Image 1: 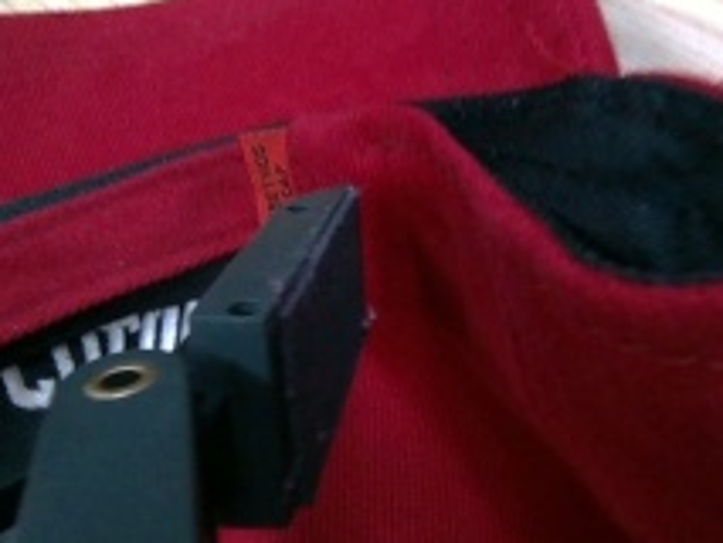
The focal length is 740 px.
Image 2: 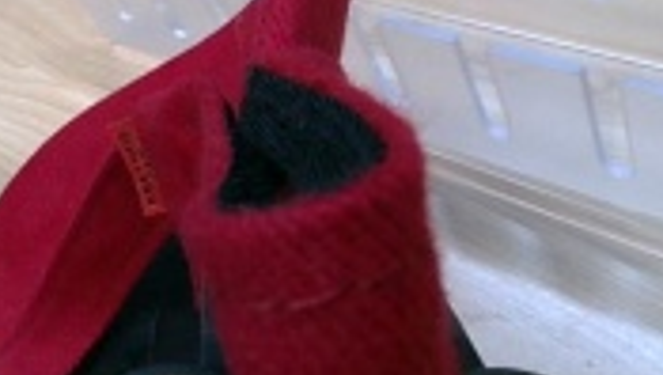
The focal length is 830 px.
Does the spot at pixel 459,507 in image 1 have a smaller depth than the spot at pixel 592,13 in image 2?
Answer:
Yes
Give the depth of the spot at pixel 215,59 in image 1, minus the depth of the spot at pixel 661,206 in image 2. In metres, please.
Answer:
-0.069 m
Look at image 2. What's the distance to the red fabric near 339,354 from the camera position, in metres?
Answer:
0.063 m
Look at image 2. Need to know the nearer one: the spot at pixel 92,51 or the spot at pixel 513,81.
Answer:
The spot at pixel 513,81
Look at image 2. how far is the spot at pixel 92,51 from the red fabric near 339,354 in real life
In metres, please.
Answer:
0.383 m
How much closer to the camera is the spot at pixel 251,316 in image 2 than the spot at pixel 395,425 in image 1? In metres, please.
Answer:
0.044 m
